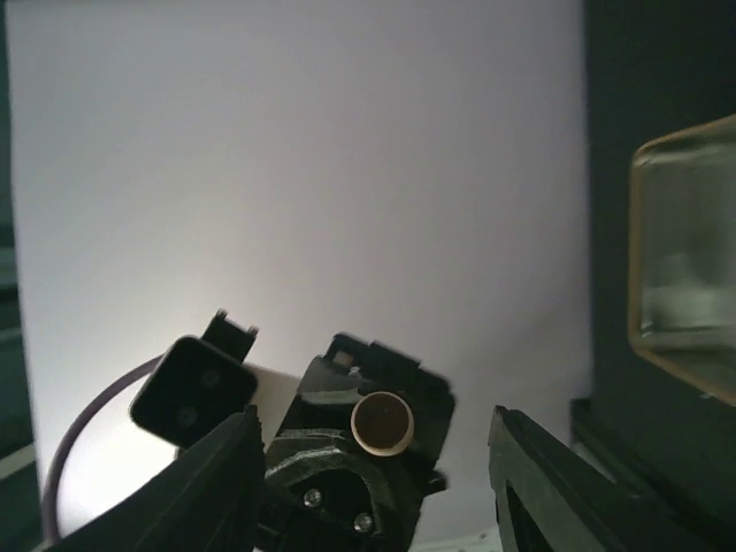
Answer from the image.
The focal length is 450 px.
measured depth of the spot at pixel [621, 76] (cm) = 51.7
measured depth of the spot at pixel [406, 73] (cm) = 71.5
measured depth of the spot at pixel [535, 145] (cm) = 70.3
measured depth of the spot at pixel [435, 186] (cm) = 72.2
